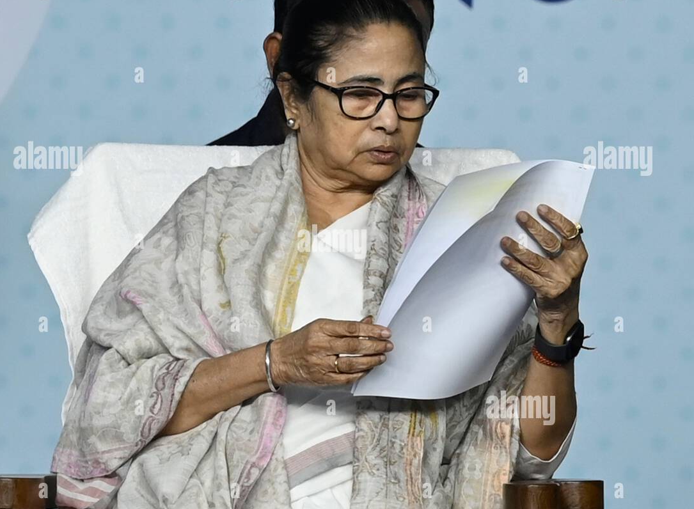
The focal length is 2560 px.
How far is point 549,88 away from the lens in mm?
5884

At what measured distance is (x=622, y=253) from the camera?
5.89 m

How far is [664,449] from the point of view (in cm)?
597

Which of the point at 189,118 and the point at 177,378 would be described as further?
the point at 189,118

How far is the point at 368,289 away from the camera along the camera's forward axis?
3.91 meters

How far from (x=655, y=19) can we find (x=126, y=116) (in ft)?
4.11

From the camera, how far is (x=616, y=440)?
5.93m

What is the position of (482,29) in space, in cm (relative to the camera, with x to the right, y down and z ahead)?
(31, -52, 593)

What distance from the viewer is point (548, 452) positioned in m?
3.89

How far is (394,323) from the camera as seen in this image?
3588 millimetres

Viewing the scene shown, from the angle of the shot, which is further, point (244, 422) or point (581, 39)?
point (581, 39)

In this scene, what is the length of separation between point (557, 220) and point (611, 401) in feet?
8.42

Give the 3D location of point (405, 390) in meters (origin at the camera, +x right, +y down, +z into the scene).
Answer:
(0.08, 0.19, 3.61)

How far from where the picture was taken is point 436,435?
3868 millimetres

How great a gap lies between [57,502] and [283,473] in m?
0.39

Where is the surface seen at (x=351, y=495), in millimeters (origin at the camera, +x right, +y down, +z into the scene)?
(7, 355, 3760)

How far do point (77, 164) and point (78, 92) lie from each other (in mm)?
1092

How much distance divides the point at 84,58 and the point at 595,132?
1192mm

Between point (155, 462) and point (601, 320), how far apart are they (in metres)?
2.22

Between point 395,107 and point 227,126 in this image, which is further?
point 227,126

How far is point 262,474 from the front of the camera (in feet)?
12.4
